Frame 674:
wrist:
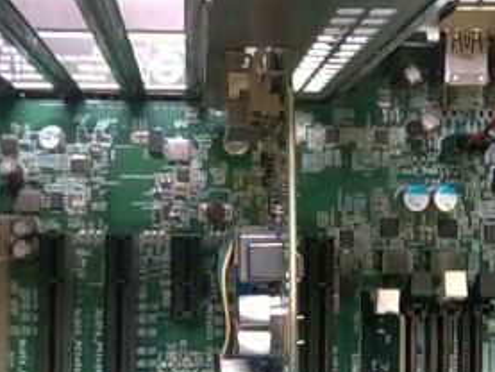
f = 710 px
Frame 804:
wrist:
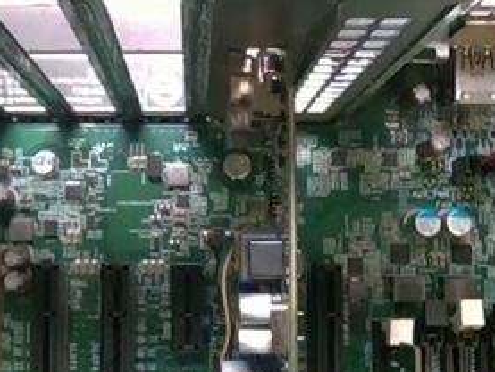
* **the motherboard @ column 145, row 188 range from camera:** 21 centimeters
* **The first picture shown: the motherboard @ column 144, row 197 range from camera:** 22 centimeters
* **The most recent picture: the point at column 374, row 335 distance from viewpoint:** 21 centimeters
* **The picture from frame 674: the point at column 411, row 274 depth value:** 21 centimeters
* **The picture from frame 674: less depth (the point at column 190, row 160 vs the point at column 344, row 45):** the point at column 344, row 45
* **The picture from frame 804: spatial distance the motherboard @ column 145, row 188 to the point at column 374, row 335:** 8 centimeters
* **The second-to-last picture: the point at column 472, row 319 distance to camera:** 22 centimeters
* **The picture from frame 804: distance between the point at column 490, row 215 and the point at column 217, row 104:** 9 centimeters
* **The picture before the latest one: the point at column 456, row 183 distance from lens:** 23 centimeters
